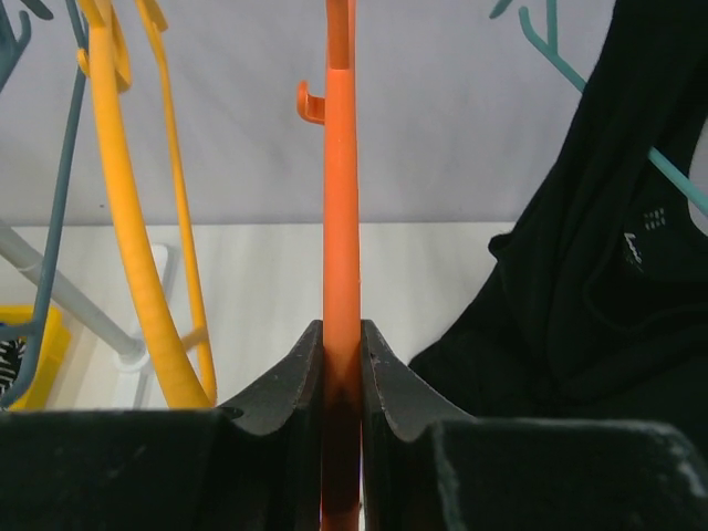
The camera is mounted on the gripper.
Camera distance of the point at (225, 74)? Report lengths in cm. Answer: 52.1 centimeters
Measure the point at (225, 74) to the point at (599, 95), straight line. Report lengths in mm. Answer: 416 millimeters
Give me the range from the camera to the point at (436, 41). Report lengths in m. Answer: 0.488 meters
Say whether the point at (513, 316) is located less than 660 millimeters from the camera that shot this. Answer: Yes
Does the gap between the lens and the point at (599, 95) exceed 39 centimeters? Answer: No
